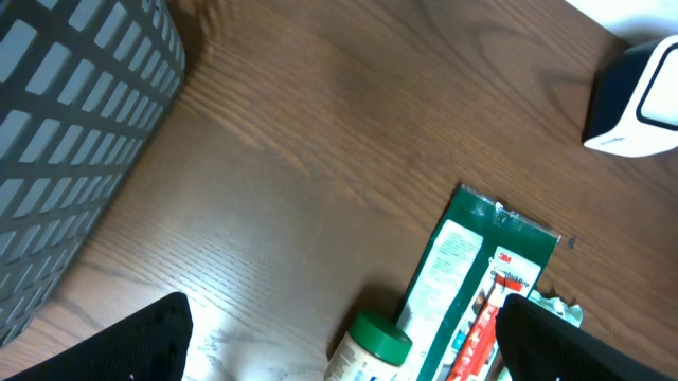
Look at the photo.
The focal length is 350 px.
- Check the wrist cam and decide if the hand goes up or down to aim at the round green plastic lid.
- Down, in the camera frame.
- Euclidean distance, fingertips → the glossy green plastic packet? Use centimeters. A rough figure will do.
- The fingertips are 36 cm from the glossy green plastic packet.
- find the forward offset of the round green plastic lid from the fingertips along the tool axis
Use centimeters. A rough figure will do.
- 17 cm from the fingertips.
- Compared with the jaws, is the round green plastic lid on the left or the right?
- Right.
